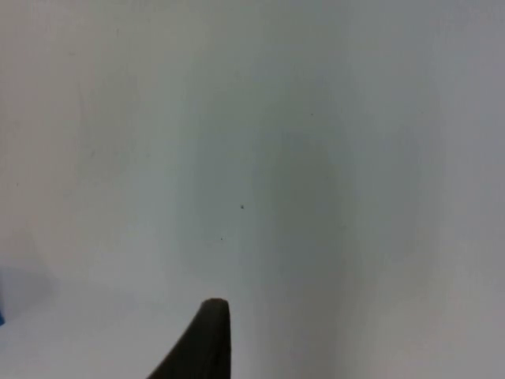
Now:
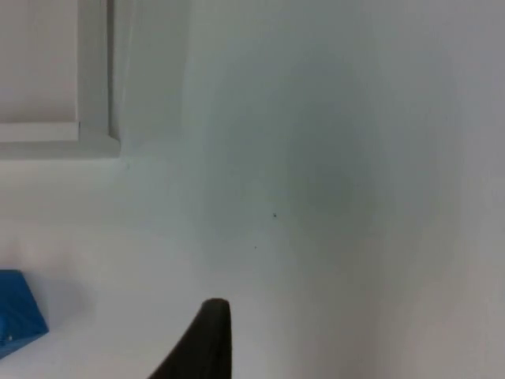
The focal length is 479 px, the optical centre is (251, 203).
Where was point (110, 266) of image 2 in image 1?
[73, 255]
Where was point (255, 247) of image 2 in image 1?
[225, 240]
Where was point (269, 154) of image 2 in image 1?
[243, 145]
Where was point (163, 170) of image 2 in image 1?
[133, 158]
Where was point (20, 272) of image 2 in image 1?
out of view
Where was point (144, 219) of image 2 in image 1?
[110, 207]
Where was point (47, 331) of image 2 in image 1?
[3, 322]
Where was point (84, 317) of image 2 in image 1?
[44, 308]
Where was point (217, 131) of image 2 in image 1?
[190, 119]
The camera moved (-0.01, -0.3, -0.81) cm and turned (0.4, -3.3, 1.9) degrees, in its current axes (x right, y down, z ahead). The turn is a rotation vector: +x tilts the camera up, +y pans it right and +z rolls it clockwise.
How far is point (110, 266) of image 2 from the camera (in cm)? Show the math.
Same point in image 1: (73, 255)
Lens distortion: small
Corrected for the turn = (73, 255) rotated by (-0.4, 3.3, -1.9) degrees = (105, 263)
Disparity in x = 105 - 110 = -5 px, too small to triangulate
Depth by eye ~ 34.4 cm
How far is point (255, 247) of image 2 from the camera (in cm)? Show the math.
Same point in image 1: (225, 240)
Lens distortion: small
Corrected for the turn = (225, 240) rotated by (-0.4, 3.3, -1.9) degrees = (254, 244)
Disparity in y = 244 - 247 = -3 px, too small to triangulate
Depth by eye ~ 34.3 cm
